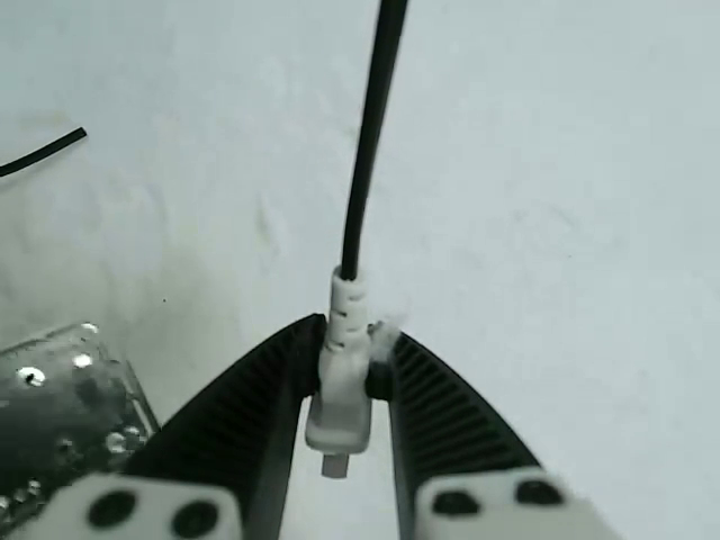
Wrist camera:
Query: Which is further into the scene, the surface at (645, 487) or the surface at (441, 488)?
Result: The surface at (645, 487).
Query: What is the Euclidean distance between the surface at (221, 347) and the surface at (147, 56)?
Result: Around 13.5 cm.
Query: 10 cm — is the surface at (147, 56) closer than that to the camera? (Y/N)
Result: N.
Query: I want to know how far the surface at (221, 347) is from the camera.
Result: Around 21.6 cm.
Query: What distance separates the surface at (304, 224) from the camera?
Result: Around 22.5 cm.
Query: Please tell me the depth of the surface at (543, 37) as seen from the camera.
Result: Around 24.3 cm.
